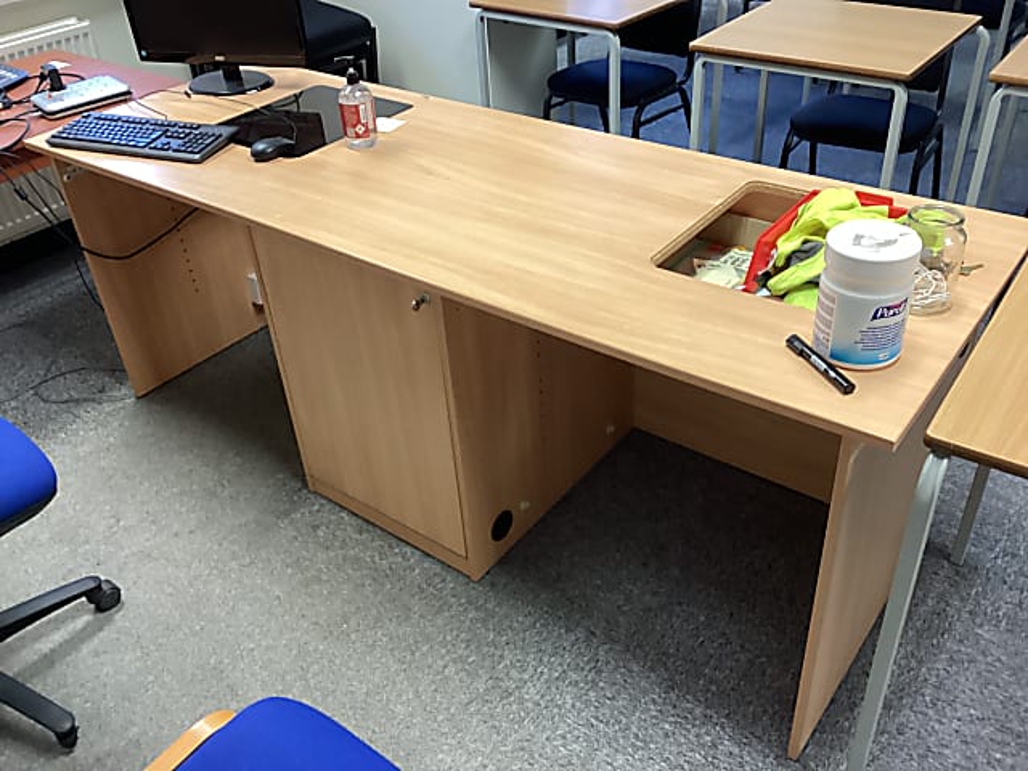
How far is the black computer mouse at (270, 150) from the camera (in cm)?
198.7
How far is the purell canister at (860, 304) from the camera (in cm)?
117.1
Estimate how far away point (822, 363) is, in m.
1.23
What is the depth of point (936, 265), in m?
1.42
